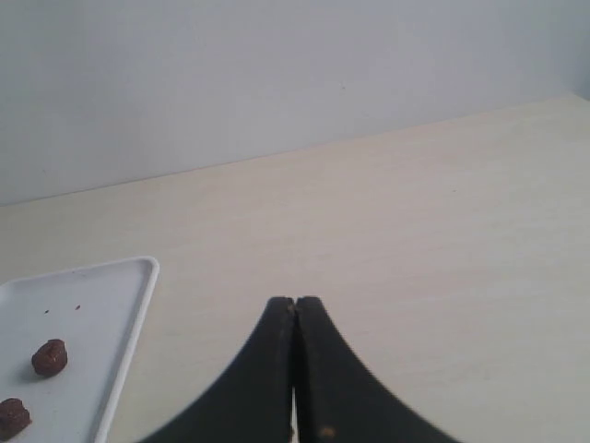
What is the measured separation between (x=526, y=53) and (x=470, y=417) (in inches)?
20.33

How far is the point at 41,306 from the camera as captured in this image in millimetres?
451

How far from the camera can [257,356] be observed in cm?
8.6

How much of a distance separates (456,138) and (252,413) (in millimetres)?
620

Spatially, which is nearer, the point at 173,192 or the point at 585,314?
the point at 585,314

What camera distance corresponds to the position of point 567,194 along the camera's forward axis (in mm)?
474

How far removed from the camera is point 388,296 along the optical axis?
39.6cm

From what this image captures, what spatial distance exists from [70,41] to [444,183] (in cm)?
49.6

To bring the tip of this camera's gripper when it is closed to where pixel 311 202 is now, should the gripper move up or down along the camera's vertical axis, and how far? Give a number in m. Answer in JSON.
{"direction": "up", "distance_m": 0.033}

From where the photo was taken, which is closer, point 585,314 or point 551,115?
point 585,314

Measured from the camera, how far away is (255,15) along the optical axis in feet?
1.886

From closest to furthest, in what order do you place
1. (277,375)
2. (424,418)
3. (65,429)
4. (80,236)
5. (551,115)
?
(277,375) → (424,418) → (65,429) → (80,236) → (551,115)

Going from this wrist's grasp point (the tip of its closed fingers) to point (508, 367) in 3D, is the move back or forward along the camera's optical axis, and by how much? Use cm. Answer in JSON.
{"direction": "forward", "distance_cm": 19.8}

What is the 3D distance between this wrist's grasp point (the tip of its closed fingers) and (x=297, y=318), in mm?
20

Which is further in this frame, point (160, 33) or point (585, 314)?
point (160, 33)

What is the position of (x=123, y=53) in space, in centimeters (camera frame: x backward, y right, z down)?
(-59.1, -21.9, -19.4)

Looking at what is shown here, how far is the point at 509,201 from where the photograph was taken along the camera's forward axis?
0.482 meters

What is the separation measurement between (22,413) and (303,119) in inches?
18.61

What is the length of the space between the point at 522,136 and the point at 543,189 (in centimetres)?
14.0

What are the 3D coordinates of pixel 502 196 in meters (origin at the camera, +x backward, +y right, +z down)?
(-0.493, 0.225, -0.008)

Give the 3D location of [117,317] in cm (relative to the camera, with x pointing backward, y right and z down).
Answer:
(-42.3, -16.3, 10.6)

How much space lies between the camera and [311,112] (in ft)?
2.133

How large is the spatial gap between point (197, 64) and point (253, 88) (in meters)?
0.079

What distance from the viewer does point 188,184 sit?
2.159ft

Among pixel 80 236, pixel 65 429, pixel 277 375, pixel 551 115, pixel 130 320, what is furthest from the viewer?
pixel 551 115

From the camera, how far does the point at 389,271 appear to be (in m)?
0.423

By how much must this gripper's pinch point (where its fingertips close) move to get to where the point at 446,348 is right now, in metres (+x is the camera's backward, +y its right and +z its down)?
(-0.221, 0.115, 0.076)
